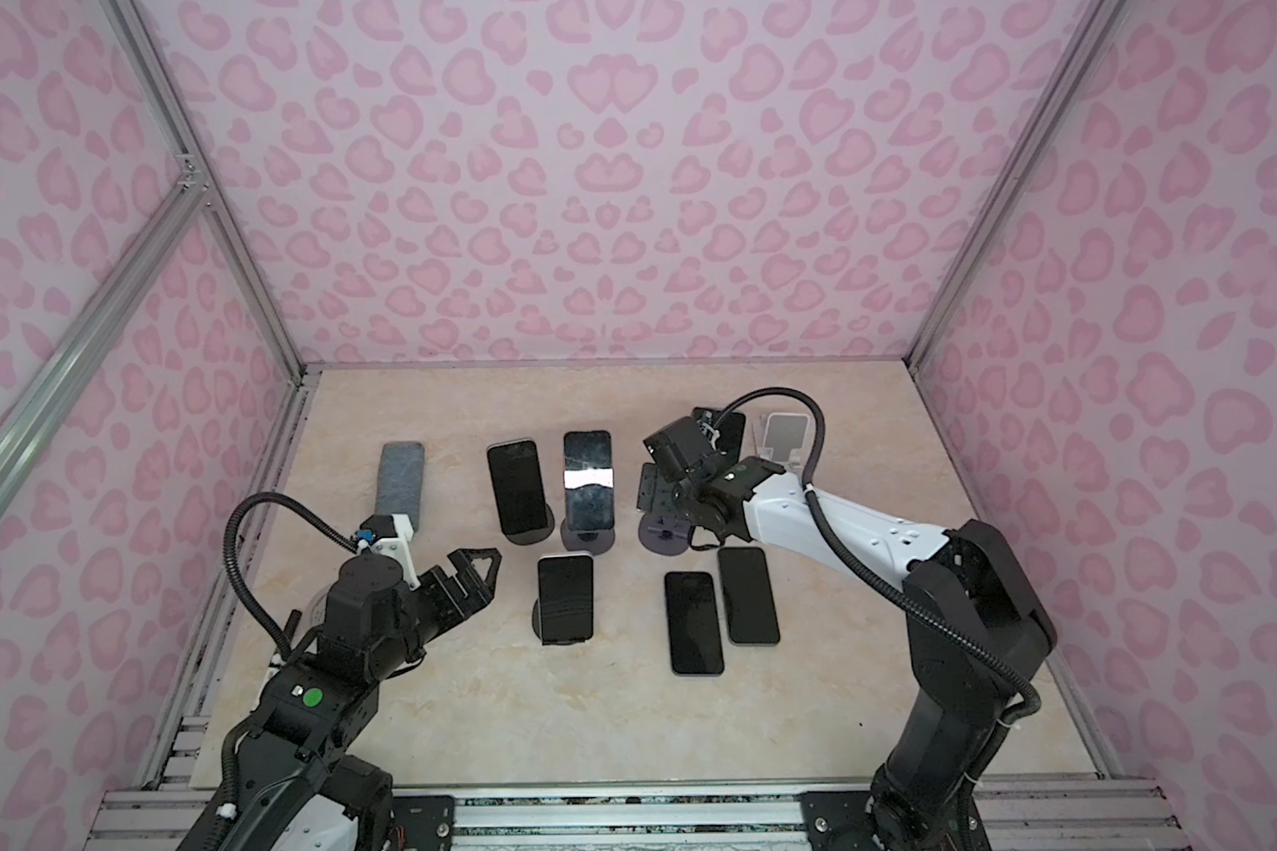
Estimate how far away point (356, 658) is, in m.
0.571
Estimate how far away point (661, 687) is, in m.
0.855
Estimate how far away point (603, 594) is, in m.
0.940
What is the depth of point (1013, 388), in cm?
102.3
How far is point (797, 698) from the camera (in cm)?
85.2
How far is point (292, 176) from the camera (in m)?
0.968
